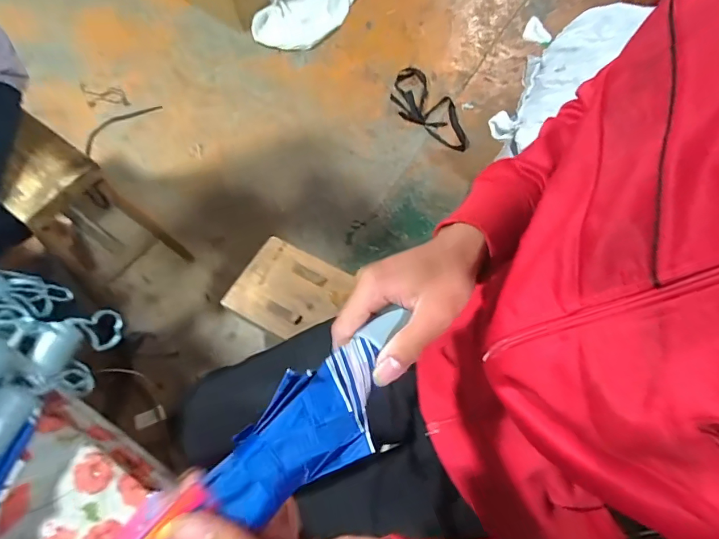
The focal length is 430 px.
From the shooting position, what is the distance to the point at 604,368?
242 mm

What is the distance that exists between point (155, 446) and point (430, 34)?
1.824 meters

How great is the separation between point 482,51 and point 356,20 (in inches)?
21.35

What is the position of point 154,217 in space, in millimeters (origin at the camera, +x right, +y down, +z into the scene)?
(-652, -165, 1360)

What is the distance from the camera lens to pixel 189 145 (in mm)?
1522

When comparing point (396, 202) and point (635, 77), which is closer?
point (635, 77)

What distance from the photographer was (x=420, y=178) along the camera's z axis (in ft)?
4.871

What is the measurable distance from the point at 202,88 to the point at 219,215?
1.943 ft

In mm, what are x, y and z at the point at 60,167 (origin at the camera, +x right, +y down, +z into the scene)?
(-609, -208, 871)

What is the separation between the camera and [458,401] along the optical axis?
0.437 meters

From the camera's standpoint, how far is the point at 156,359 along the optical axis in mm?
1212

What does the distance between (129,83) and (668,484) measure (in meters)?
1.923

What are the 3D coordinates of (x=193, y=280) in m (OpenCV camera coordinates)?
(-0.538, 0.036, 1.383)

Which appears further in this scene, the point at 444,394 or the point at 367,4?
the point at 367,4

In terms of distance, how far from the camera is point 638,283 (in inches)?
9.34

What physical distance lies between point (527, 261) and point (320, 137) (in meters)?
1.465

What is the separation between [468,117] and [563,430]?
4.963 ft

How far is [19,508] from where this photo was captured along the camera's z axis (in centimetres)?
42.1

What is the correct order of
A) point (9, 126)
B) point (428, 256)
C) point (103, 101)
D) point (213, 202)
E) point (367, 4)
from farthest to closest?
point (367, 4) > point (103, 101) > point (213, 202) > point (9, 126) > point (428, 256)

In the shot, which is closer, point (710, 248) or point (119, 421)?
point (710, 248)

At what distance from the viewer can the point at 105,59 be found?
5.650ft

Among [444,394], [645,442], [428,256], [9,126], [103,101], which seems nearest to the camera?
[645,442]

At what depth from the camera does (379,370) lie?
0.301 metres
